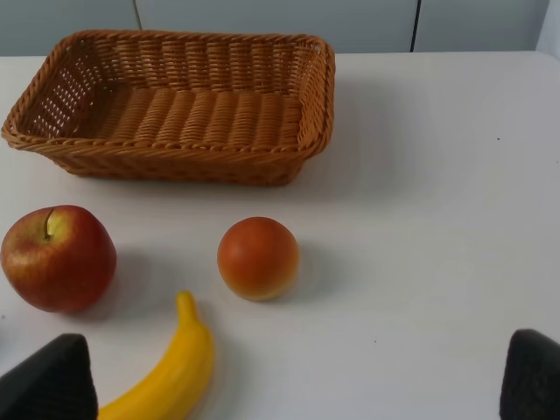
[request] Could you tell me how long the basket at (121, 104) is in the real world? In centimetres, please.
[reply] Estimated 29.8 cm.
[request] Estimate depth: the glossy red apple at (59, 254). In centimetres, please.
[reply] Roughly 38.2 cm.
